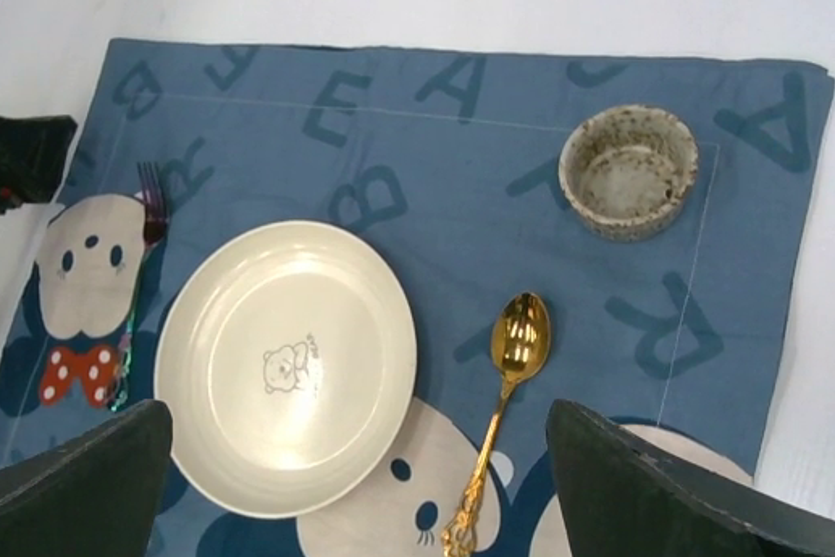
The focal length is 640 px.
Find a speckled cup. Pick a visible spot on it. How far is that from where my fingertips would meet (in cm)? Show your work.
Where the fingertips would meet: pixel (357, 412), depth ≈ 14.9 cm
Speckled cup: pixel (629, 160), depth ≈ 38.4 cm
Forward = object depth - fingertip depth = 38.4 - 14.9 = 23.5 cm
Right of the fingertips ≈ 16.0 cm
Down from the fingertips ≈ -12.1 cm
Total distance = √(forward² + right² + down²) = √(23.5² + 16.0² + (-12.1)²) = 30.9 cm
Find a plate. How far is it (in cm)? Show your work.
Pixel: (285, 370)
Edges: (249, 232), (325, 504)
Size in pixels = √((325 - 249)² + (504 - 232)²) = 282 px
Actual size ≈ 19.6 cm
Distance from the camera = focal length × actual size / size in pixels = 640 × 19.6 / 282 = 44.5 cm
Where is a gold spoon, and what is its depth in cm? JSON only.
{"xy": [522, 336], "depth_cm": 36.6}
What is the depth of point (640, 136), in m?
0.373
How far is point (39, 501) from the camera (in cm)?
9.0
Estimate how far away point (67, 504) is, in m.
0.098
